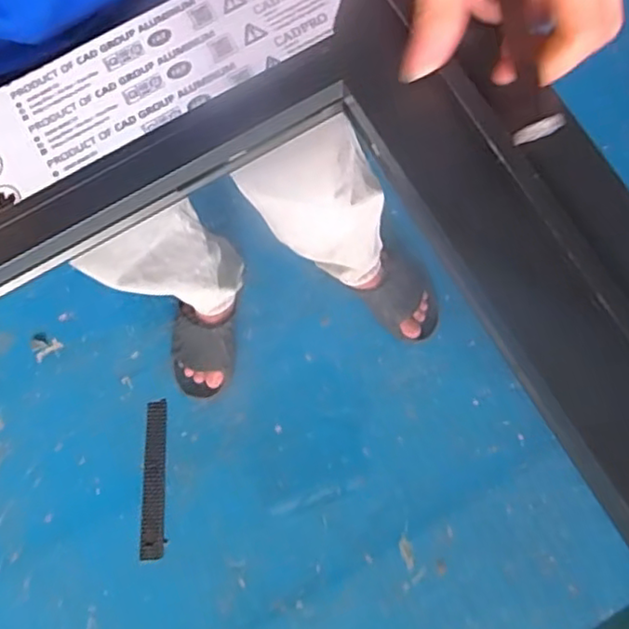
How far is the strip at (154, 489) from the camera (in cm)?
29.4
